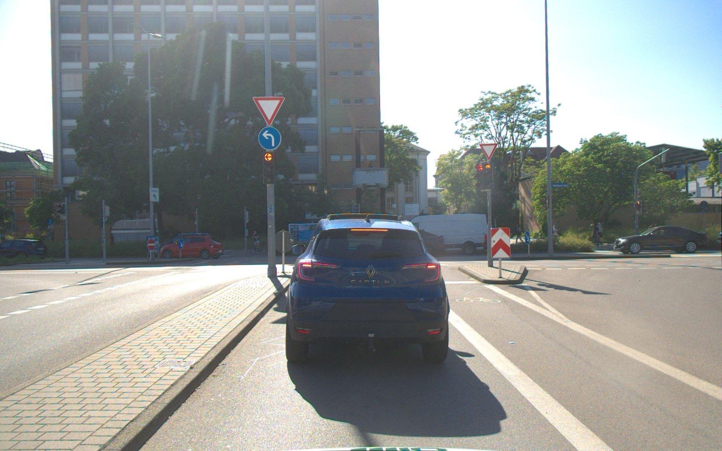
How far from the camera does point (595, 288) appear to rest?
1426 cm

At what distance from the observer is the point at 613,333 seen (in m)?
8.62

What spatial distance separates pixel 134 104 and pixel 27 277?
1341 inches

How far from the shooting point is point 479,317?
990 centimetres

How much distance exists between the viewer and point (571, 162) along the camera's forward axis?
152ft

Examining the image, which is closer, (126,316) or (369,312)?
(369,312)

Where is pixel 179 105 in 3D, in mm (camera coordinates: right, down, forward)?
(-15803, -9385, 51278)

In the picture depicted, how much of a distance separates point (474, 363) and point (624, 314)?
4.88 metres

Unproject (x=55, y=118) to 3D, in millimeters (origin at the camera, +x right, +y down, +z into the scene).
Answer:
(-40900, -12955, 79811)

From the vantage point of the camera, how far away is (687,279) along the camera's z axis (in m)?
15.9

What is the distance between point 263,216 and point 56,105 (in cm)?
4202

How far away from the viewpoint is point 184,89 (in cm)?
5348

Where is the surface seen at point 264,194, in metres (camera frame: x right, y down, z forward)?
(-9.18, -2.39, 54.55)

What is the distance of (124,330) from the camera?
29.0 feet

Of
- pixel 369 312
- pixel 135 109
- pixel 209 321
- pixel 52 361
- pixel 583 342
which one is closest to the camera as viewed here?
pixel 369 312

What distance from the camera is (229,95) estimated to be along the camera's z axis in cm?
5495

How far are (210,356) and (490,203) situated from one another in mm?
36387

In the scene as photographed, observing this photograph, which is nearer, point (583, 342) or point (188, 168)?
point (583, 342)

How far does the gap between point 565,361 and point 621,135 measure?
47.2 meters

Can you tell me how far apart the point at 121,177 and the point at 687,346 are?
53711 mm

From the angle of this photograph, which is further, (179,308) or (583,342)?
(179,308)

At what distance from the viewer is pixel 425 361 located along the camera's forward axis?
6.67 m

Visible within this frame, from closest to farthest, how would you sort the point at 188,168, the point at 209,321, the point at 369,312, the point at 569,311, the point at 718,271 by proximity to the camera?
the point at 369,312 < the point at 209,321 < the point at 569,311 < the point at 718,271 < the point at 188,168
